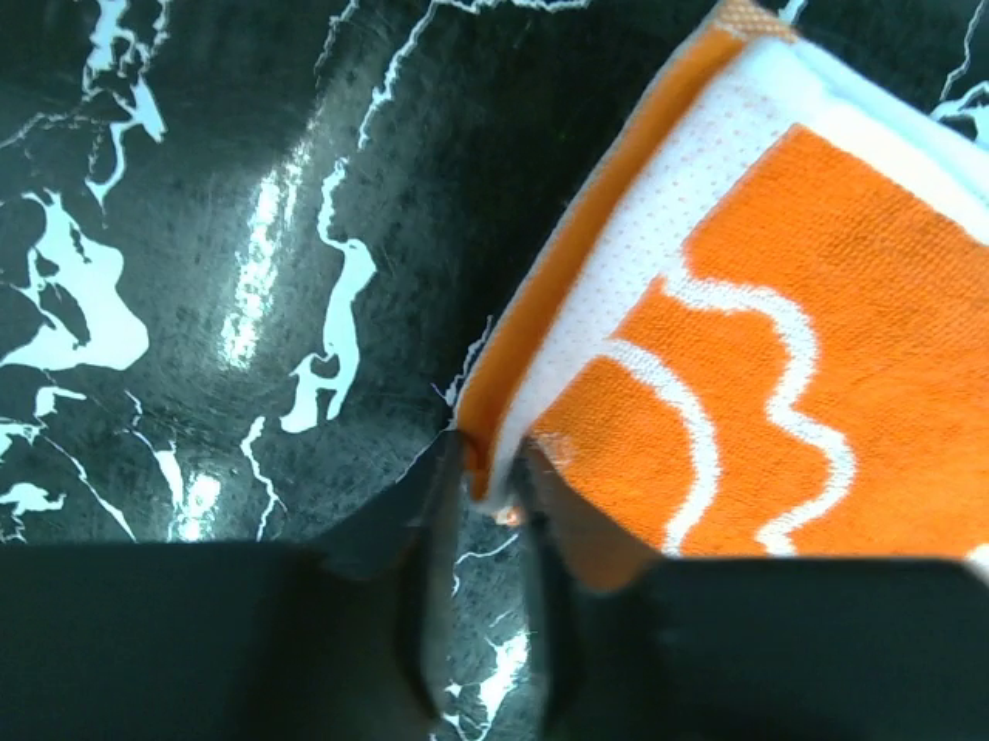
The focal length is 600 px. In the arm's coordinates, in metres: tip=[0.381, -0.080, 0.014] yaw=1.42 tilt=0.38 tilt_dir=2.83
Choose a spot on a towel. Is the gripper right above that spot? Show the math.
Towel: pixel (739, 346)
Where the gripper would land: (489, 454)
Gap right in the image ~ 0.055 m
Gap up in the image ~ 0.031 m
Image right, in the arm's axes = (cos(yaw), sin(yaw)) = (cos(1.42), sin(1.42)) = (0.150, 0.989)
Image up, in the arm's axes = (-sin(yaw), cos(yaw)) = (-0.989, 0.150)
Move = gap right * image right + gap up * image up = 0.055 * (0.150, 0.989) + 0.031 * (-0.989, 0.150) = (-0.022, 0.059) m
New position = tip + move = (0.381, -0.080) + (-0.022, 0.059) = (0.359, -0.021) m
Length of the move = sqrt((-0.022)**2 + 0.059**2) = 0.063 m
Lined up (within 0.02 m)? 0.063 >= 0.02, so no
